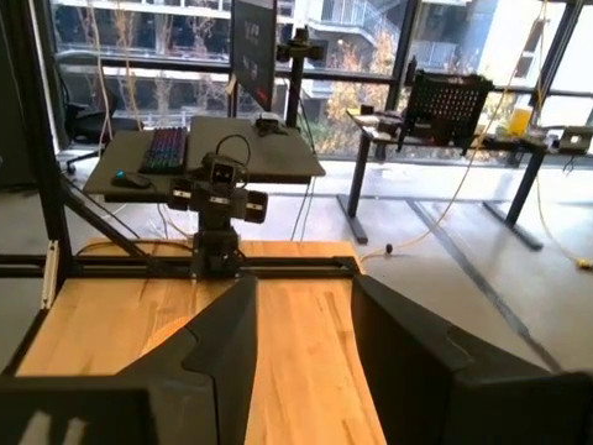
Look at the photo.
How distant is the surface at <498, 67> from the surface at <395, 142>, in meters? approximately 2.42 m
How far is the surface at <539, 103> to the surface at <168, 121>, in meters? approximately 3.87 m
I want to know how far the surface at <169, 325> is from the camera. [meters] approximately 0.85 m
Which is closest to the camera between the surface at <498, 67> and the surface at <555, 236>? the surface at <555, 236>
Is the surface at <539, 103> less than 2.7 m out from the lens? no
